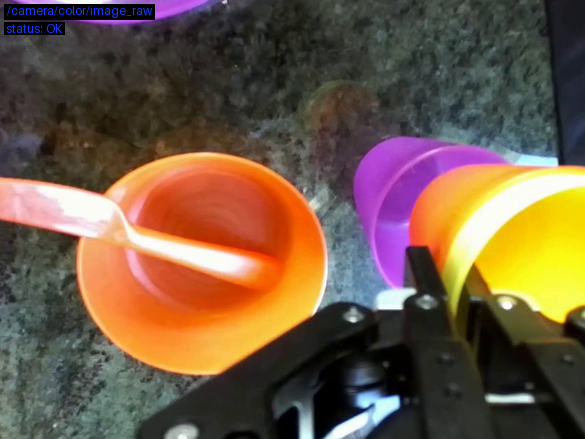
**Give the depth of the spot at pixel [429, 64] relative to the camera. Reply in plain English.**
The depth is 0.287m.

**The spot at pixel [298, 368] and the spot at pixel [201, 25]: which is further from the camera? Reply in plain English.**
I think the spot at pixel [201, 25].

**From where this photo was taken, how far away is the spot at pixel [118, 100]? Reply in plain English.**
It's 0.278m away.

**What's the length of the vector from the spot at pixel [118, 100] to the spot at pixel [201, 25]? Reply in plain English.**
Roughly 0.057m.

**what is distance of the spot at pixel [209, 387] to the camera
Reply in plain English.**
Roughly 0.097m.

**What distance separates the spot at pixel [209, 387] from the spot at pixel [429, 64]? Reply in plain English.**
Best guess: 0.242m.

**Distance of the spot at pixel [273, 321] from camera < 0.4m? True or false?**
True.

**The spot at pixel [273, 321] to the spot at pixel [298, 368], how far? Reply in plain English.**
They're about 0.196m apart.

